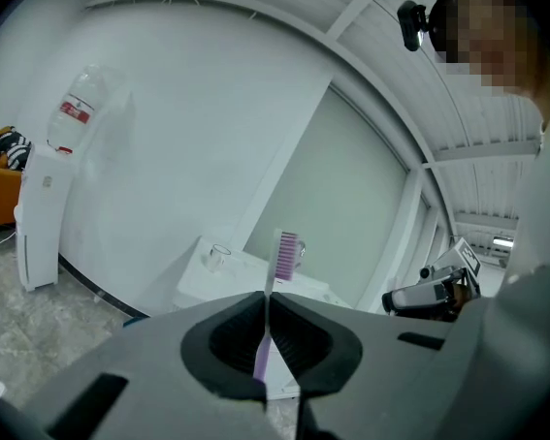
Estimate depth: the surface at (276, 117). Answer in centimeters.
84.9 cm.
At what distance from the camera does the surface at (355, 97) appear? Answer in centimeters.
116.9 cm.
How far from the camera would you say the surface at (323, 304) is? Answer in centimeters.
8.1 cm.
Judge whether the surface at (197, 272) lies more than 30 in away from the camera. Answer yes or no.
No.
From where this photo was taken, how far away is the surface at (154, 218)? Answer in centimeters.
67.9 cm.
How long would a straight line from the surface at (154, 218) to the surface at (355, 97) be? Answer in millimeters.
2053 mm.
